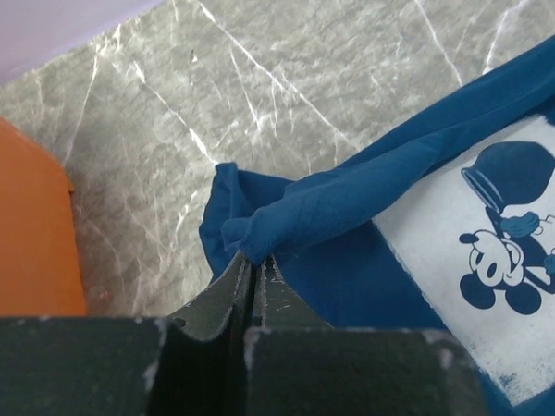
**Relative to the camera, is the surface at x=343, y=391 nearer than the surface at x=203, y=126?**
yes

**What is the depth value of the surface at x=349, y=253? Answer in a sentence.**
In camera coordinates, the surface at x=349, y=253 has a depth of 29.9 cm.

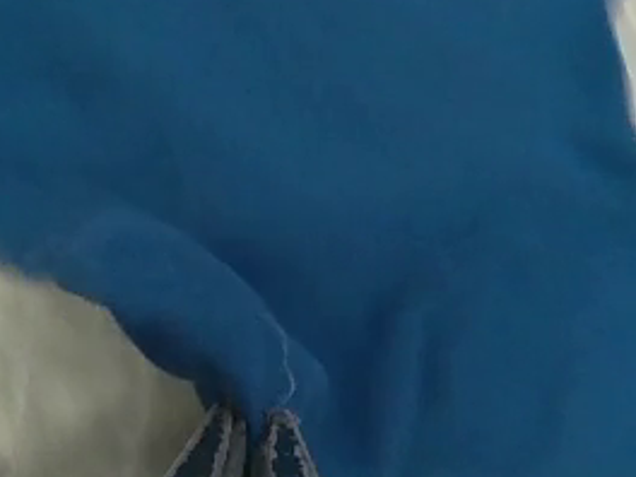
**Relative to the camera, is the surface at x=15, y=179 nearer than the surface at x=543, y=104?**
yes

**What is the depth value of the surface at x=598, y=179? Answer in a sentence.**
In camera coordinates, the surface at x=598, y=179 has a depth of 27.8 cm.

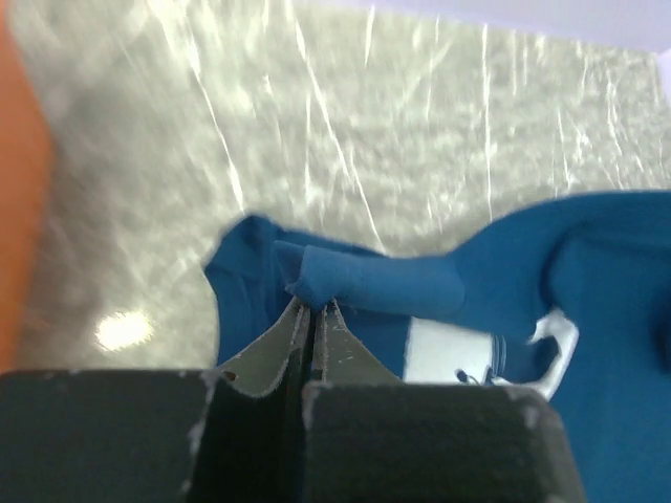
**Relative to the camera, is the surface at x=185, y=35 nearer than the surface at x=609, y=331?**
yes

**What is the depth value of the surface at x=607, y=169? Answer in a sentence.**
In camera coordinates, the surface at x=607, y=169 has a depth of 50.7 cm.

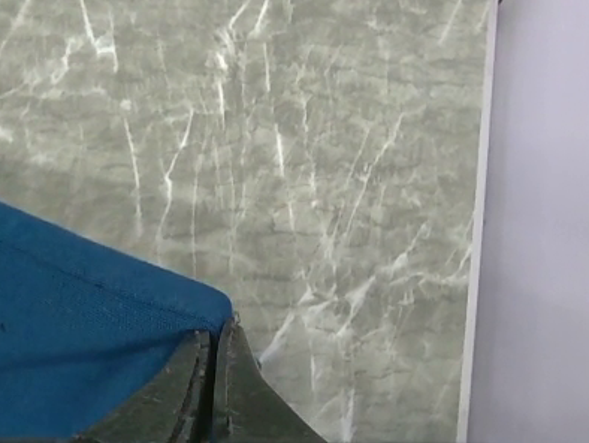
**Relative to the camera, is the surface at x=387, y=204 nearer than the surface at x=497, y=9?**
yes

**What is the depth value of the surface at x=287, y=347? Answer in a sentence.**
In camera coordinates, the surface at x=287, y=347 has a depth of 27.5 cm.

